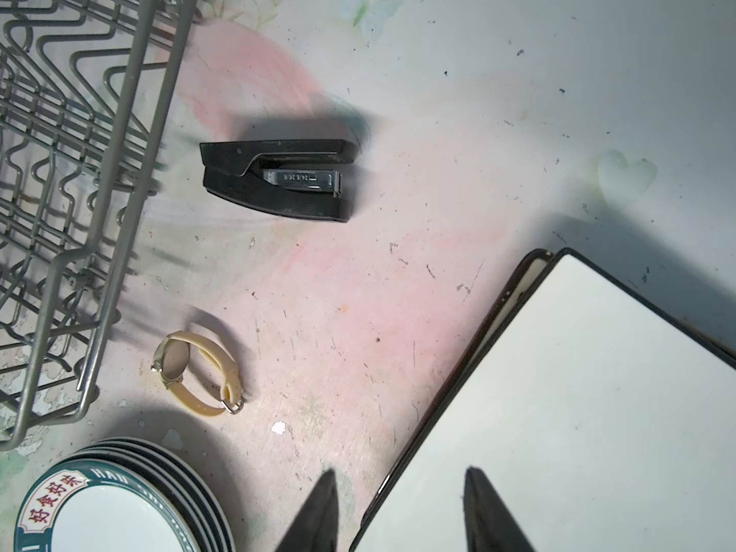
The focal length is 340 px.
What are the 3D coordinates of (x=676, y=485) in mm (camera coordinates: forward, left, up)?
(177, -172, -109)

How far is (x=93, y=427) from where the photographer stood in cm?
31.9

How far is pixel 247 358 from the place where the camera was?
27.6cm

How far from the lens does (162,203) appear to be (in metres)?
0.28

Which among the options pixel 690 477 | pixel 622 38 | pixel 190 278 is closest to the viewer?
pixel 690 477

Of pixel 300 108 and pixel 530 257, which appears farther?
pixel 300 108

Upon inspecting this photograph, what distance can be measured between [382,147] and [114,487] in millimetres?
313

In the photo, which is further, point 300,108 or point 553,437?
point 300,108

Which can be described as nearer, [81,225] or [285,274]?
[285,274]

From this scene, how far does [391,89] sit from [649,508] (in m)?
0.28

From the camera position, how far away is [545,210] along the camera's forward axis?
0.21 metres

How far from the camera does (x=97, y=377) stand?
1.029 ft

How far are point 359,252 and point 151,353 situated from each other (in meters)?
0.20

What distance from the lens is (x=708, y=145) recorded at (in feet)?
0.62

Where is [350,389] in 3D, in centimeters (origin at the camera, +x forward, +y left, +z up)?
(25.6, 1.2, -7.9)

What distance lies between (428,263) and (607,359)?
11.7cm

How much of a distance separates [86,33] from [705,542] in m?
0.52

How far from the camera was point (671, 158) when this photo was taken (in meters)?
0.20

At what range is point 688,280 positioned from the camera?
0.646 ft

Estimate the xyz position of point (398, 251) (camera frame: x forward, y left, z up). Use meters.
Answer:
(0.240, -0.022, 0.015)

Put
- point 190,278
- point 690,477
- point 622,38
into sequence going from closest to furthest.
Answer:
point 690,477 < point 622,38 < point 190,278

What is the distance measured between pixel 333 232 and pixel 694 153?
8.96 inches

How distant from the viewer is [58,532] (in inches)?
11.62
